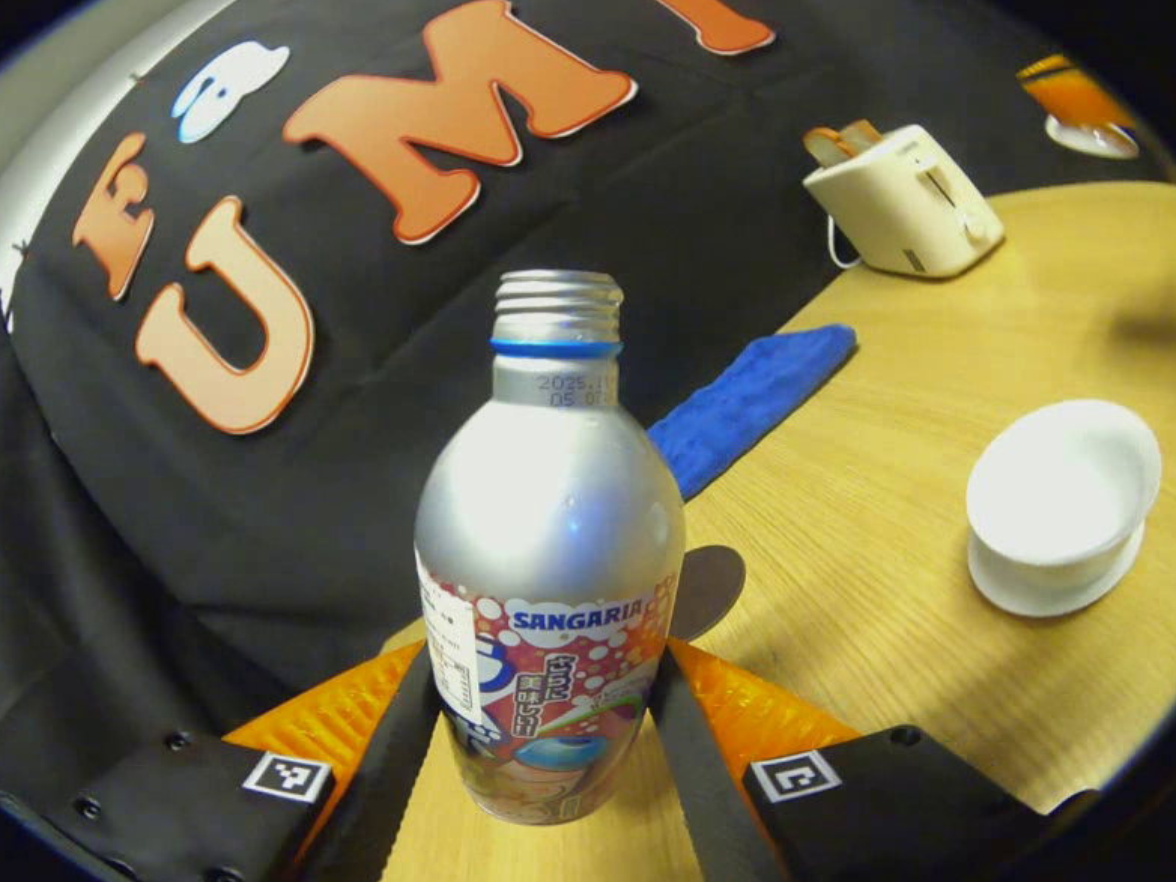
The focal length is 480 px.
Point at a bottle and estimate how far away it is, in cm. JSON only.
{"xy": [551, 534], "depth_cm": 8.6}
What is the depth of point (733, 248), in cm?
49.0
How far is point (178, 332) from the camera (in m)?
0.512
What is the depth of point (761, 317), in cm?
51.9
